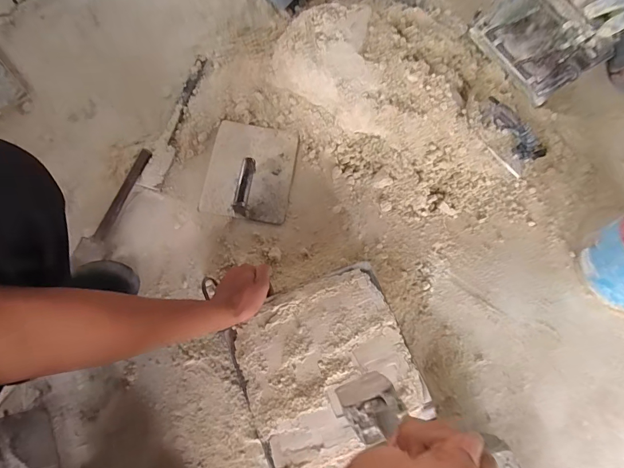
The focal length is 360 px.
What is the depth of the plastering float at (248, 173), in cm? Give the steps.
Edge pixels: (257, 126), (241, 217)
Actual size ≈ 18.0 cm
Apparent size = √((257 − 241)² + (217 − 126)²) = 92 px
Distance from the camera = focal length × actual size / apparent size = 360 × 18.0 / 92 = 70.4 cm
